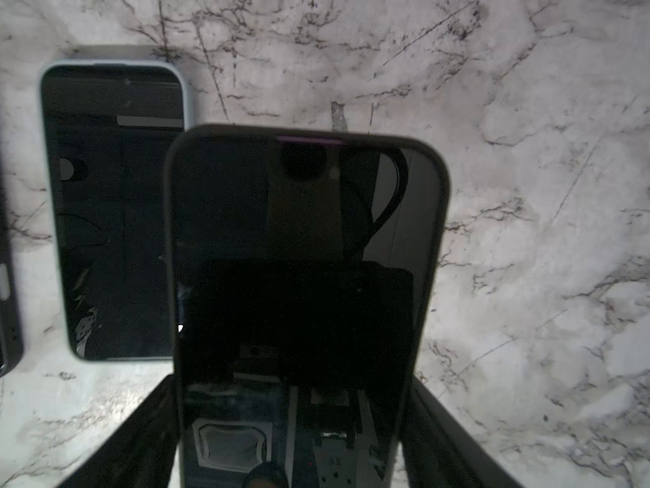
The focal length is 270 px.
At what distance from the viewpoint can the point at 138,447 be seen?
0.064 m

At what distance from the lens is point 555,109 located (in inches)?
6.94

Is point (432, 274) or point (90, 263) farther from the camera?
point (90, 263)

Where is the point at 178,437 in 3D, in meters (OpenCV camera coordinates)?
(-0.048, 0.059, 0.086)

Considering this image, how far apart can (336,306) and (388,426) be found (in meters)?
0.043

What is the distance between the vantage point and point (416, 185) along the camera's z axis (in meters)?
0.079

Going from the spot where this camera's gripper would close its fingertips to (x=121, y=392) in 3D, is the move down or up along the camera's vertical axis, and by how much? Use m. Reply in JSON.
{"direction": "down", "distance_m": 0.037}

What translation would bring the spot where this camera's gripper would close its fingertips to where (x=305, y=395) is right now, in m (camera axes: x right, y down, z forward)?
(0.006, -0.001, -0.005)

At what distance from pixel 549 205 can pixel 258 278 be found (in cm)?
19.1

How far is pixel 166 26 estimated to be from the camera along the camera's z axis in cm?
13.0

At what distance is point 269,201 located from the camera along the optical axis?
7.5cm

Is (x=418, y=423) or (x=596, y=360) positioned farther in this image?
(x=596, y=360)

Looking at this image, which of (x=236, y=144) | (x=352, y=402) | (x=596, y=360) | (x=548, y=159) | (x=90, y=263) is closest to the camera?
(x=236, y=144)

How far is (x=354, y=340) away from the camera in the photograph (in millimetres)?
88

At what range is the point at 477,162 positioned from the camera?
173mm

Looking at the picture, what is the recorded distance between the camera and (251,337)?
8.4 centimetres

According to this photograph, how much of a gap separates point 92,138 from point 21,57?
0.192ft

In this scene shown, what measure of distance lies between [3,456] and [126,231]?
0.520 ft

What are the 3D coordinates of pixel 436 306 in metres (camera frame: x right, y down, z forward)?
(0.068, 0.036, 0.182)

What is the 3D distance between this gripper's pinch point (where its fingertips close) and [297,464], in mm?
24

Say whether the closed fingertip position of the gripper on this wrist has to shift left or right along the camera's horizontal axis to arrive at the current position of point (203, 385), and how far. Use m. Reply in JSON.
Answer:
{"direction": "left", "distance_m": 0.026}

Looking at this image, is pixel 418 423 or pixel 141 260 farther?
pixel 141 260

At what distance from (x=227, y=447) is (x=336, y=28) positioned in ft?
0.613

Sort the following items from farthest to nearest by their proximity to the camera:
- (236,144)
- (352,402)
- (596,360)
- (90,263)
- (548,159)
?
(596,360), (548,159), (90,263), (352,402), (236,144)

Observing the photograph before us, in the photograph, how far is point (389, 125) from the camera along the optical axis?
0.524 ft

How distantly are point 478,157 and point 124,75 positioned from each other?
197 millimetres

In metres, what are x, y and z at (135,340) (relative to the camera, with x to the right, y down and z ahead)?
(-0.105, 0.050, 0.140)
